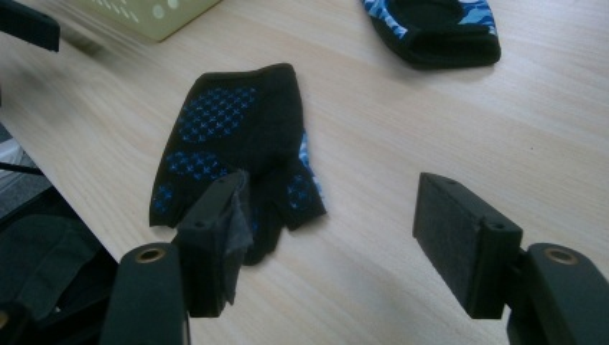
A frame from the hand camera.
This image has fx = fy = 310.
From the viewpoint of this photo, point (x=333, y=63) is 21.8 cm away.
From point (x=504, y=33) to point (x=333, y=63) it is 11.7 cm.
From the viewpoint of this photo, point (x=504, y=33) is 21.1 cm away.
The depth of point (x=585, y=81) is 17.9 cm.
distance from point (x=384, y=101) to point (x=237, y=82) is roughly 9.5 cm
